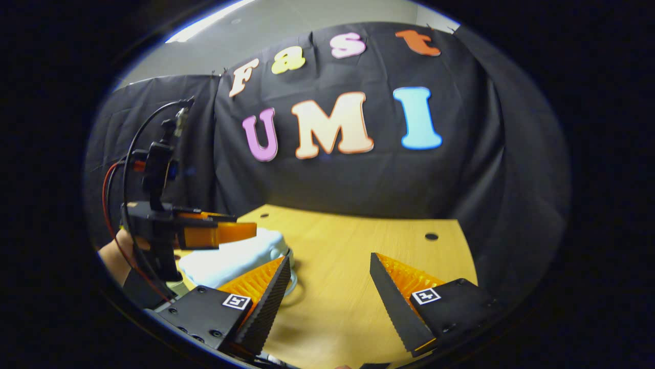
[INFO] further back: point [262, 95] or the table at [369, 246]: point [262, 95]
[INFO] point [264, 108] depth estimate: 31.6 inches
[INFO] point [286, 223] or point [340, 280] in front: point [340, 280]
[INFO] point [285, 199] range from camera: 36.8 inches
